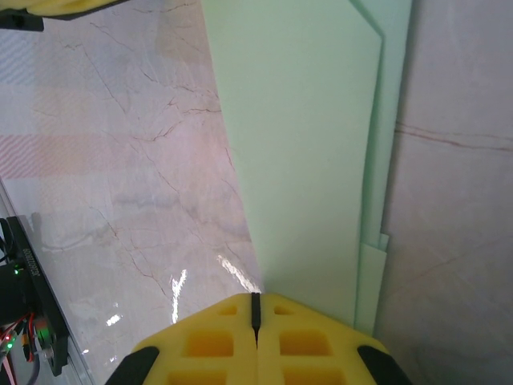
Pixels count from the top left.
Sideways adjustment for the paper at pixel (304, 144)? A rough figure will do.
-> Right: 11 mm.
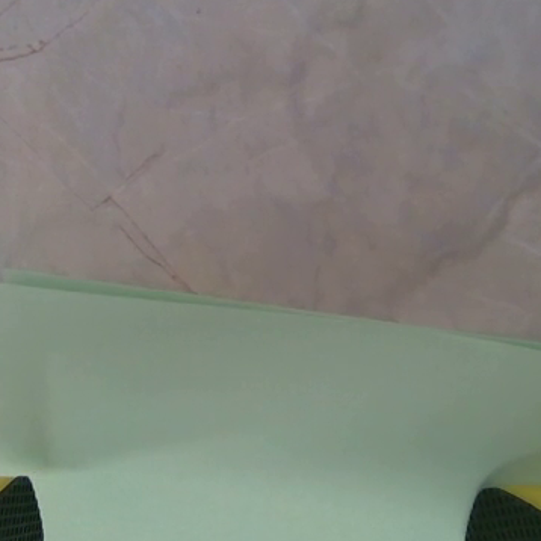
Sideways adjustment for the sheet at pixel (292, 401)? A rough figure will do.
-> Right: 4 mm.
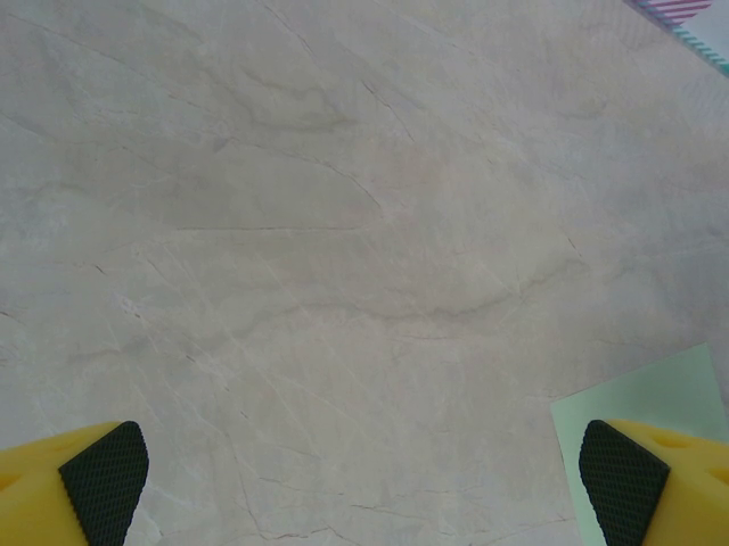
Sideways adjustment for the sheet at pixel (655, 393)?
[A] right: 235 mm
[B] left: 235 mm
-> [A]
